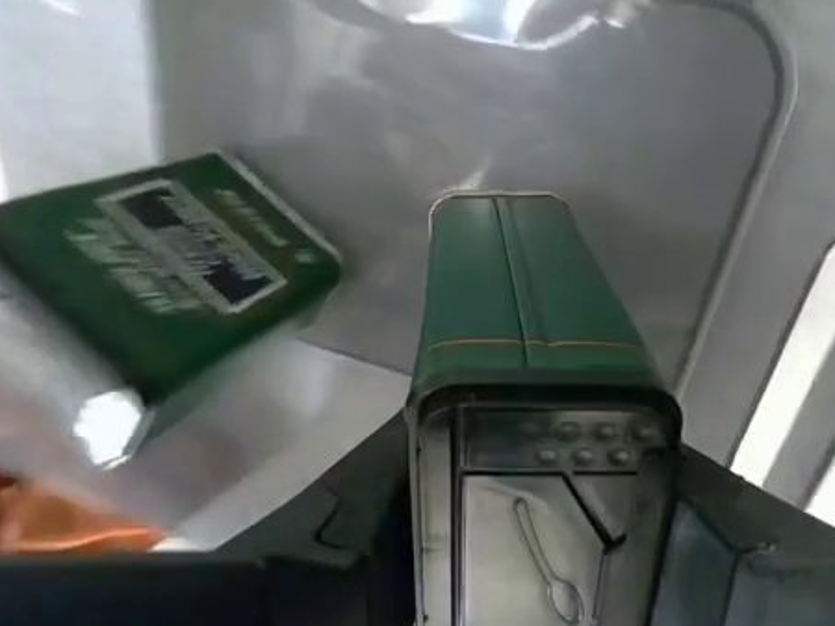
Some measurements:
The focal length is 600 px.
1. In your own frame, how far and which ways do you need to move to touch the green spice tin at x=514, y=307? A rough figure will do. Use a full sentence.
Seen from the gripper's frame, the fingertips reach the green spice tin at x=514, y=307 by moving 0 cm left, 3 cm up and 1 cm back.
